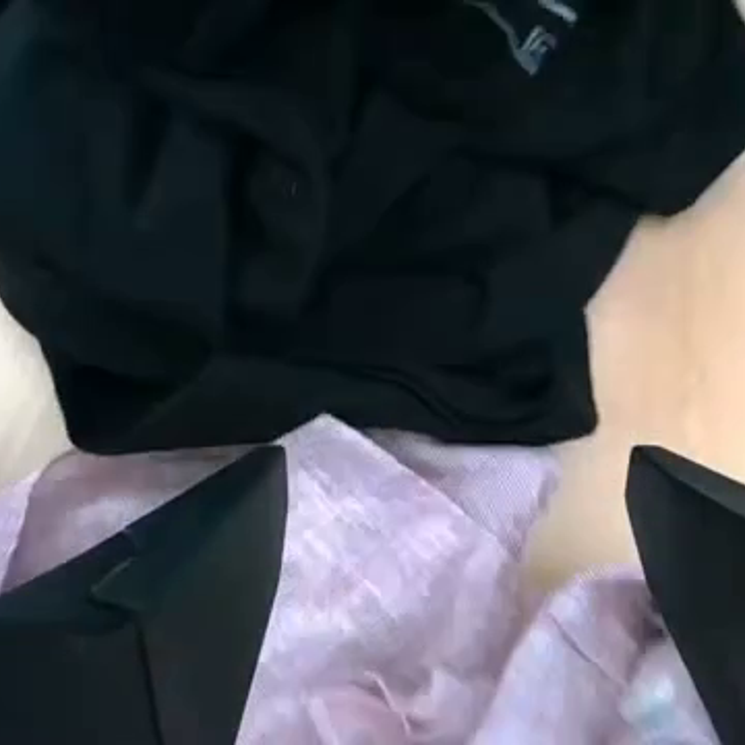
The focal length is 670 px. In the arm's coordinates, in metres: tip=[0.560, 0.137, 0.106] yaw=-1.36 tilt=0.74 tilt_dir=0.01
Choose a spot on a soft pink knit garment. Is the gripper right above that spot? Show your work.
Soft pink knit garment: pixel (379, 619)
Where the gripper would land: (390, 538)
Gap right in the picture ≈ -0.003 m
Gap up in the picture ≈ -0.020 m
Picture right, in the arm's axes = (cos(yaw), sin(yaw)) = (cos(-1.36), sin(-1.36)) = (0.209, -0.978)
Picture up, in the arm's axes = (-sin(yaw), cos(yaw)) = (0.978, 0.209)
Move = gap right · picture right + gap up · picture up = -0.003 · (0.209, -0.978) + (-0.020) · (0.978, 0.209) = (-0.020, -0.001) m
Target = tip + move = (0.560, 0.137) + (-0.020, -0.001) = (0.540, 0.136) m
Distance to move = √((-0.020)² + (-0.001)²) = 0.02002 m
Lined up (within 0.02 m)? 0.02002 ≥ 0.02, so no
